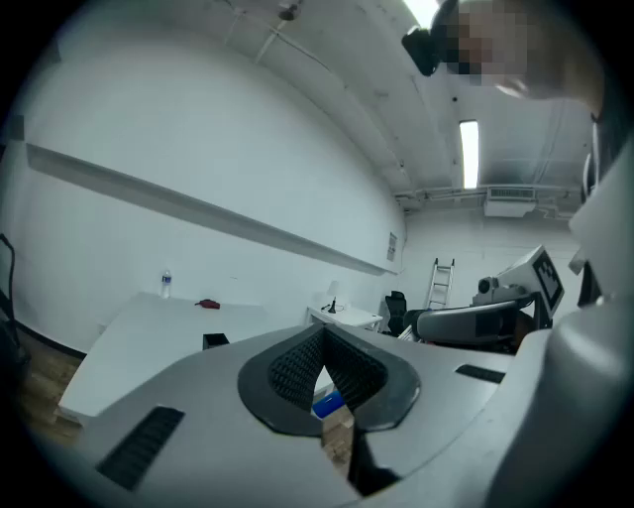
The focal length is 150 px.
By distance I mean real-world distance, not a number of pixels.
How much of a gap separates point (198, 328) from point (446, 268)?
385.8 cm

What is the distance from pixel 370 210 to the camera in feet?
7.047

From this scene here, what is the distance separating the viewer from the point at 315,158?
53.66 inches

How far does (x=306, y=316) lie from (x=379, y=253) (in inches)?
62.70

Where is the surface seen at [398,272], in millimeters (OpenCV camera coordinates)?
(1854, 454, 3186)

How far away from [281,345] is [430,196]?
3383mm

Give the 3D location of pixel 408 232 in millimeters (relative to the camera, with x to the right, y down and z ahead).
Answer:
(2256, -499, 3385)

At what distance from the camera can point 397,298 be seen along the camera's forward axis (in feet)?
8.439

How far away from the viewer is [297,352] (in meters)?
0.076

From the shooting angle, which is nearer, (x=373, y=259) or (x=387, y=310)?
(x=373, y=259)

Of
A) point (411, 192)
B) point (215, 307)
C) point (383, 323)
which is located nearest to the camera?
point (215, 307)

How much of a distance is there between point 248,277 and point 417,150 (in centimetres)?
277.9

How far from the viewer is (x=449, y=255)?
2.624 metres

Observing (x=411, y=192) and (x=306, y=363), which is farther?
(x=411, y=192)

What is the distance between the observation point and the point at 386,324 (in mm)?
2995

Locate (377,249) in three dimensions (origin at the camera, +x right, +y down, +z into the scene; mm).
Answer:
(977, -51, 2348)

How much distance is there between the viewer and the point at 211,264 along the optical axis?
0.957 m

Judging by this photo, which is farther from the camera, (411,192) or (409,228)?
(409,228)

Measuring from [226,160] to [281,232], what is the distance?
0.702 meters

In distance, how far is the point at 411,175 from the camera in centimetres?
231.6

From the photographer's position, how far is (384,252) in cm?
256.4

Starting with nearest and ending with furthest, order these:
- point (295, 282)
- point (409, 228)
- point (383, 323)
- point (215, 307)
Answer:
point (215, 307) < point (295, 282) < point (383, 323) < point (409, 228)

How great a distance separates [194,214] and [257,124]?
2.792 ft
